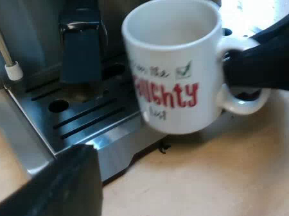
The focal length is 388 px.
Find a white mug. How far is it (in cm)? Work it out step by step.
Position in the image: (172, 64)
Endpoints: (133, 77), (256, 42)
Apparent span = √((256 − 133)² + (77 − 42)²) = 128 px
Physical span ≈ 10.3 cm
Distance = focal length × physical span / apparent span = 388 × 10.3 / 128 = 31.2 cm
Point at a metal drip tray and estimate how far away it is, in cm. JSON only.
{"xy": [69, 110], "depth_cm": 37.1}
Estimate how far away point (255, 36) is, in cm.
30.8
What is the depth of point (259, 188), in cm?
38.0
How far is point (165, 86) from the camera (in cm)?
30.6
